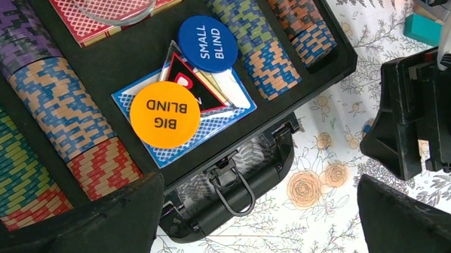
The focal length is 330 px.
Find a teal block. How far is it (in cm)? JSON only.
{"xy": [421, 30], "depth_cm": 39.4}
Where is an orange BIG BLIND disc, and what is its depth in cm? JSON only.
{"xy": [164, 109], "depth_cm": 23.1}
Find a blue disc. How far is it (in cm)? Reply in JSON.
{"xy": [208, 47], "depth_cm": 25.1}
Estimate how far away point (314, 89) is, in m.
0.30
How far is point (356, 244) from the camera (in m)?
0.36
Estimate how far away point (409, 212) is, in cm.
9.6
